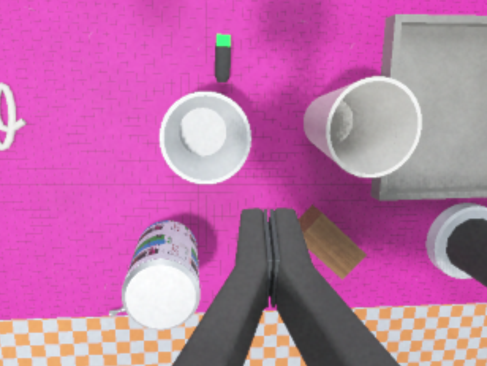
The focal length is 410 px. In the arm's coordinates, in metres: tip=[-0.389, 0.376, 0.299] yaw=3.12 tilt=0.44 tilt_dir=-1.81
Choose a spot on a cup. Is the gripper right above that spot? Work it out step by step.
Cup: pixel (204, 137)
Where the gripper would land: (209, 136)
Offset right in the picture: about -0.005 m
Offset up in the picture: about 0.000 m
Picture right, in the arm's axes = (cos(yaw), sin(yaw)) = (cos(3.12), sin(3.12)) = (-1.000, 0.022)
Picture up, in the arm's axes = (-sin(yaw), cos(yaw)) = (-0.022, -1.000)
Move = offset right * picture right + offset up * picture up = -0.005 * (-1.000, 0.022) + 0.000 * (-0.022, -1.000) = (0.005, 0.000) m
Goal = tip + move = (-0.389, 0.376) + (0.005, 0.000) = (-0.384, 0.376) m
Distance to move = sqrt(0.005^2 + 0.000^2) = 0.005 m
Lined up (within 0.02 m)? 0.005 < 0.02, so yes
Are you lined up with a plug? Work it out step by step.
Plug: pixel (223, 57)
Where the gripper would land: (209, 136)
Offset right in the picture: about 0.014 m
Offset up in the picture: about 0.076 m
Picture right, in the arm's axes = (cos(yaw), sin(yaw)) = (cos(3.12), sin(3.12)) = (-1.000, 0.022)
Picture up, in the arm's axes = (-sin(yaw), cos(yaw)) = (-0.022, -1.000)
Move = offset right * picture right + offset up * picture up = 0.014 * (-1.000, 0.022) + 0.076 * (-0.022, -1.000) = (-0.016, -0.076) m
Goal = tip + move = (-0.389, 0.376) + (-0.016, -0.076) = (-0.405, 0.300) m
Distance to move = sqrt((-0.016)^2 + (-0.076)^2) = 0.078 m
Lined up (within 0.02 m)? 0.078 >= 0.02, so no
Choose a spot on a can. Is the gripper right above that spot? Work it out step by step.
Can: pixel (163, 278)
Where the gripper would land: (209, 136)
Offset right in the picture: about -0.047 m
Offset up in the picture: about -0.105 m
Picture right, in the arm's axes = (cos(yaw), sin(yaw)) = (cos(3.12), sin(3.12)) = (-1.000, 0.022)
Picture up, in the arm's axes = (-sin(yaw), cos(yaw)) = (-0.022, -1.000)
Move = offset right * picture right + offset up * picture up = -0.047 * (-1.000, 0.022) + (-0.105) * (-0.022, -1.000) = (0.049, 0.104) m
Goal = tip + move = (-0.389, 0.376) + (0.049, 0.104) = (-0.340, 0.480) m
Distance to move = sqrt(0.049^2 + 0.104^2) = 0.115 m
Lined up (within 0.02 m)? 0.115 >= 0.02, so no
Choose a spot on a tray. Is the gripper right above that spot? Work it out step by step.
Tray: pixel (457, 102)
Where the gripper would land: (209, 136)
Offset right in the picture: about 0.273 m
Offset up in the picture: about 0.034 m
Picture right, in the arm's axes = (cos(yaw), sin(yaw)) = (cos(3.12), sin(3.12)) = (-1.000, 0.022)
Picture up, in the arm's axes = (-sin(yaw), cos(yaw)) = (-0.022, -1.000)
Move = offset right * picture right + offset up * picture up = 0.273 * (-1.000, 0.022) + 0.034 * (-0.022, -1.000) = (-0.274, -0.028) m
Goal = tip + move = (-0.389, 0.376) + (-0.274, -0.028) = (-0.663, 0.348) m
Distance to move = sqrt((-0.274)^2 + (-0.028)^2) = 0.275 m
Lined up (within 0.02 m)? 0.275 >= 0.02, so no
